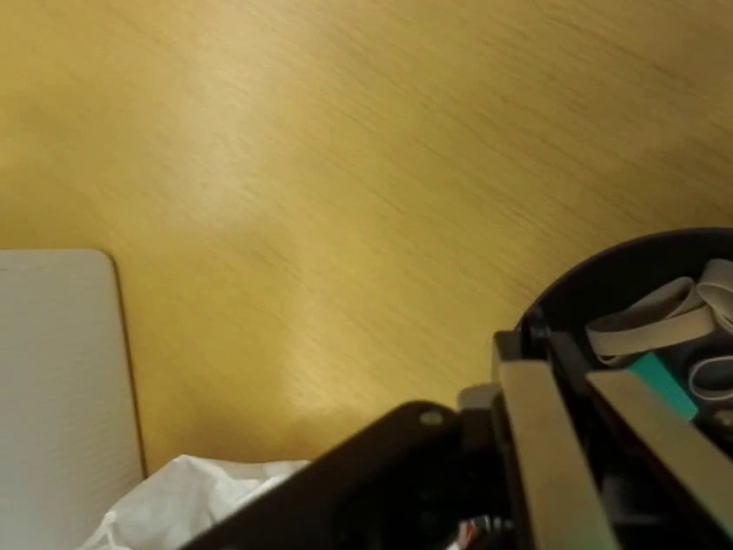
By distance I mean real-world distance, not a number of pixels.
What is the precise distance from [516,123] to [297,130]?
0.132 metres

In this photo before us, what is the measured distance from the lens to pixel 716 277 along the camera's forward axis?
0.246 meters

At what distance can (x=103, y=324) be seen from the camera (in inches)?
17.87

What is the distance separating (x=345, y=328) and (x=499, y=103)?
0.156 m

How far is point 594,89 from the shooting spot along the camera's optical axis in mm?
298

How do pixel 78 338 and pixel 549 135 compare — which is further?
pixel 78 338

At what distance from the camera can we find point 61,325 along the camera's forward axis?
42.7cm

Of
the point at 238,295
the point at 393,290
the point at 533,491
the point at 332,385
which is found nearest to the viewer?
the point at 533,491

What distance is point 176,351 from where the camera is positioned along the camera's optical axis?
1.479 feet

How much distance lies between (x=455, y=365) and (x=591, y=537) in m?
0.274

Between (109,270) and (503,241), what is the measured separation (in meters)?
0.284

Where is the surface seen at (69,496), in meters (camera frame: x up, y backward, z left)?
(-0.141, -0.422, 0.188)

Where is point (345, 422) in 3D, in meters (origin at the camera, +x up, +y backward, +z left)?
(-0.090, -0.390, 0.012)

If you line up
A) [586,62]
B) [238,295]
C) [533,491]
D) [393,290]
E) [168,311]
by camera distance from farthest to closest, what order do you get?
1. [168,311]
2. [238,295]
3. [393,290]
4. [586,62]
5. [533,491]

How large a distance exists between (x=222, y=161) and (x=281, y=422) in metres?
0.170

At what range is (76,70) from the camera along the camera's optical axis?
18.29 inches

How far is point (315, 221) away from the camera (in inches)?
15.09

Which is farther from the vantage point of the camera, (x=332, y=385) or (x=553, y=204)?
(x=332, y=385)

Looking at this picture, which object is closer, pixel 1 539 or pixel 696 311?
pixel 696 311

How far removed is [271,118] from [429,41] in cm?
10.9

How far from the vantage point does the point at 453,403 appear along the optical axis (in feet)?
1.157

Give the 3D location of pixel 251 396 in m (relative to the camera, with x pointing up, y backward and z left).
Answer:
(-0.080, -0.424, 0.074)

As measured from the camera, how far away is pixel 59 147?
1.585 feet
